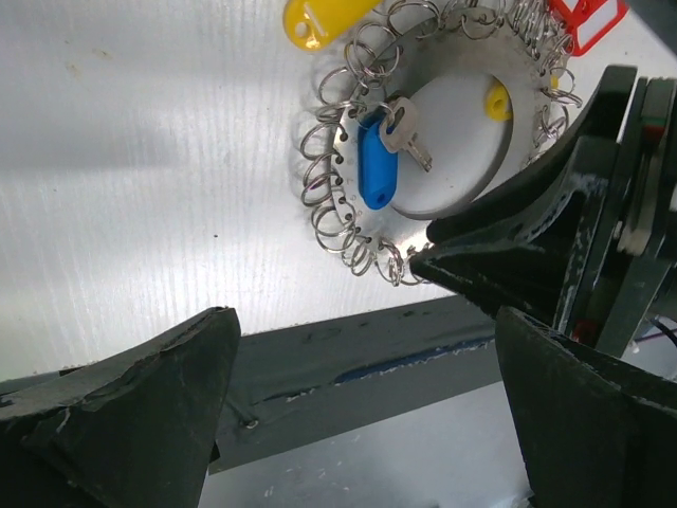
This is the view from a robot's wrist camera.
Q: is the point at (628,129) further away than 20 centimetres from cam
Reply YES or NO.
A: NO
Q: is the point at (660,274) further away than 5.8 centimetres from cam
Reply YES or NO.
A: YES
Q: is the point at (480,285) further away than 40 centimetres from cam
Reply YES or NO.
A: NO
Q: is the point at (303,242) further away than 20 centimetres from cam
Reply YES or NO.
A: YES
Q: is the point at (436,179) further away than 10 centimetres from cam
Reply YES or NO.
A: YES
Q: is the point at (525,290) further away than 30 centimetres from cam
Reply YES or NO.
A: NO
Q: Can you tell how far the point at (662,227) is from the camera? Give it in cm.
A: about 12.7 centimetres
